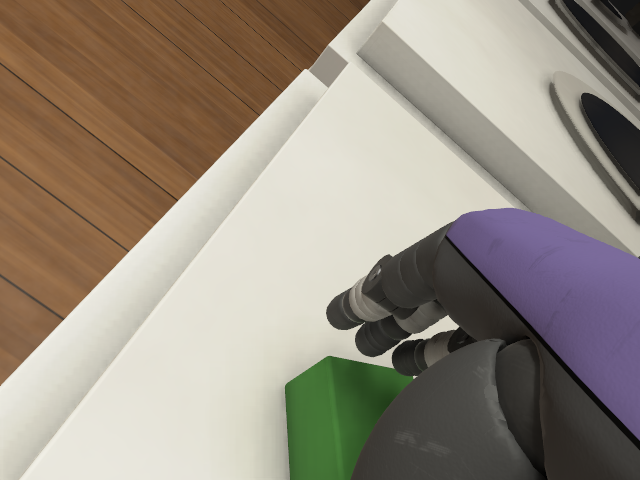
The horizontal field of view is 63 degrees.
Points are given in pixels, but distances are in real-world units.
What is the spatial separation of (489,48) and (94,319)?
722 millimetres

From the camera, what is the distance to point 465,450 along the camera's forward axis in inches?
2.98

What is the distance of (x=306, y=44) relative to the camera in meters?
2.452

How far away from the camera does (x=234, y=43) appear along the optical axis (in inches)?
82.29

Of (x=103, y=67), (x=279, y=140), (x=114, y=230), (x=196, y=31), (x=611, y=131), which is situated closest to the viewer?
(x=279, y=140)

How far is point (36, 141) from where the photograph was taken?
1305 mm

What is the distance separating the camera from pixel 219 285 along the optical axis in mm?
251

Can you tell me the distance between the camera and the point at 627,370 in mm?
61

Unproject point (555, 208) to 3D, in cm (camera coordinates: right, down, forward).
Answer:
(29.6, -4.0, 65.2)

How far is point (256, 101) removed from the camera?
195.9 cm

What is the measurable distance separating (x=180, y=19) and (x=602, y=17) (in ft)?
5.375

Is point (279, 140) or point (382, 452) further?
point (279, 140)

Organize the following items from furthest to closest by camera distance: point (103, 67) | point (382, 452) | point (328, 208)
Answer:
point (103, 67), point (328, 208), point (382, 452)

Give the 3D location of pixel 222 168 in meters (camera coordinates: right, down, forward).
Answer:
(-0.070, -0.051, 0.372)

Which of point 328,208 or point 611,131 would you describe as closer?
point 328,208

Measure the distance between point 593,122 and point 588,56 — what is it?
1.973 ft

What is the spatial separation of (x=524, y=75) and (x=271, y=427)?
2.515 ft

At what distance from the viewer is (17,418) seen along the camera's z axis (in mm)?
217

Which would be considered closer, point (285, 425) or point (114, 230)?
point (285, 425)

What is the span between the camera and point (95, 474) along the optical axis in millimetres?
177

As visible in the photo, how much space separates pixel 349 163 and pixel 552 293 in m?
0.305

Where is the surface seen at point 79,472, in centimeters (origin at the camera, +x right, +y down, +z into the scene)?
(-8.1, 7.8, 17.5)

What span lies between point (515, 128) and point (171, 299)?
54.5 centimetres
